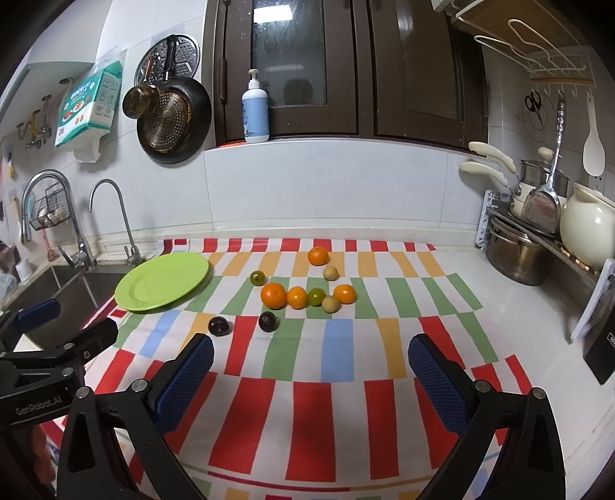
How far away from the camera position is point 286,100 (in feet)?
1.609

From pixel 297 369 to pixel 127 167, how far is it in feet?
2.263

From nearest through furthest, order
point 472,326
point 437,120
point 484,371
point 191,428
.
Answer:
1. point 191,428
2. point 484,371
3. point 472,326
4. point 437,120

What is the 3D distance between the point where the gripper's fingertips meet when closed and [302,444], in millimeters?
144

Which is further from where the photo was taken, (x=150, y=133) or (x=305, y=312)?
(x=150, y=133)

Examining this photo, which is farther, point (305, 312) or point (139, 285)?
point (139, 285)

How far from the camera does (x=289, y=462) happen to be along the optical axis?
0.529ft

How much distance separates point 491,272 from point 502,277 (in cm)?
3.3

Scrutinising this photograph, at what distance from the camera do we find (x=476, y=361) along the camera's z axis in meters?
0.243

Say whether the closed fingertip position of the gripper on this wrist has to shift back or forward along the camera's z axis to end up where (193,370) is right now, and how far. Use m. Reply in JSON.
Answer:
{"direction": "back", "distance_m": 0.044}

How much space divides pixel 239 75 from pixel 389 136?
42.0 cm

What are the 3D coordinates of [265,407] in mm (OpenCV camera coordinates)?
(-49, 152, 216)

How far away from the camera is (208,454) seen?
16.0 centimetres

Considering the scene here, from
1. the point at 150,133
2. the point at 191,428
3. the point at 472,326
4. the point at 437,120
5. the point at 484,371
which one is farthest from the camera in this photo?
the point at 437,120

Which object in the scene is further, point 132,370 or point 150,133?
point 150,133

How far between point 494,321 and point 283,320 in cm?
35.3

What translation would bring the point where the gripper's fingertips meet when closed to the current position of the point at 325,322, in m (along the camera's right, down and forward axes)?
(0.020, 0.047, 0.209)

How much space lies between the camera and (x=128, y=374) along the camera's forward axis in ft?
0.747

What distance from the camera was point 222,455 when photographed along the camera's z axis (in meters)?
0.161

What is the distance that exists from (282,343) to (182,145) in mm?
482

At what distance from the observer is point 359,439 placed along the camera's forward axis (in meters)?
0.180

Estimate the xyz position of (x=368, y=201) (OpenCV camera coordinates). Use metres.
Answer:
(0.137, -0.150, 0.538)

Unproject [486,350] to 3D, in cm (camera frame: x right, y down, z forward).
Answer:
(25.1, 12.2, 25.4)

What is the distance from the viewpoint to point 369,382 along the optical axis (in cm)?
24.1

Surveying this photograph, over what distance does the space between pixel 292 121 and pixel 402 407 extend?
60.9cm

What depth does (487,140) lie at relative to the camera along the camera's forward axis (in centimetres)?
48.2

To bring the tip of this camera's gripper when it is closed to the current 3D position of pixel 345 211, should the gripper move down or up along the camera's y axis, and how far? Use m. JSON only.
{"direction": "up", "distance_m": 0.163}
